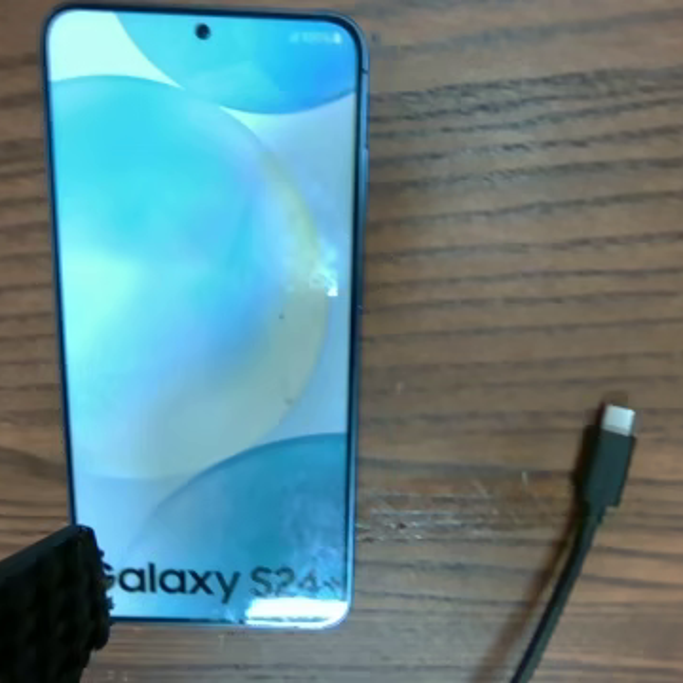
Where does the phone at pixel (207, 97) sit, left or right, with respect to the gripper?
left
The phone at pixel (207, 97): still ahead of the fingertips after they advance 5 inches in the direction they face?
no
